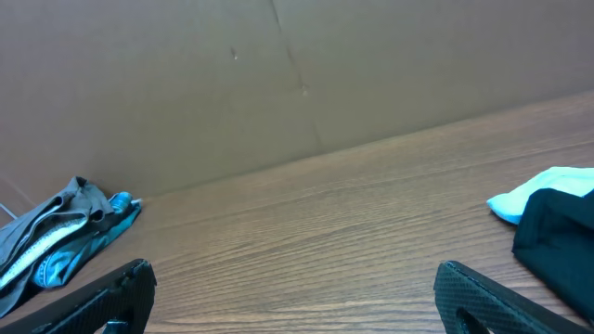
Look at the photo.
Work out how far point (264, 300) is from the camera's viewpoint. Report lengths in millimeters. 340 millimeters
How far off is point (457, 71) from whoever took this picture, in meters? 0.548 meters
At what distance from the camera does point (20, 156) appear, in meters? 0.751 meters
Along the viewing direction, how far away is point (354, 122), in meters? 0.616 meters
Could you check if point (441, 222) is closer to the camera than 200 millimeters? no
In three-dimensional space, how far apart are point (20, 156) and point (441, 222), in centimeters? 95.4 centimeters
